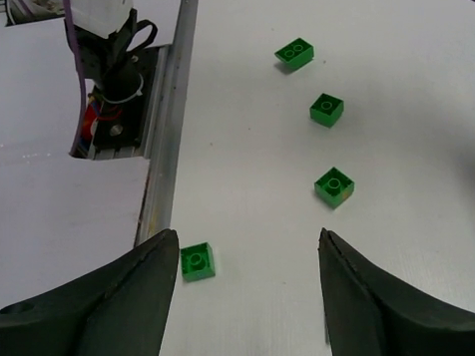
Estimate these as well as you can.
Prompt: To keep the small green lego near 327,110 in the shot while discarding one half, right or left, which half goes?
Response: left

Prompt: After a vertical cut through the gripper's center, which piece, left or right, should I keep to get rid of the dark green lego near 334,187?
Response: left

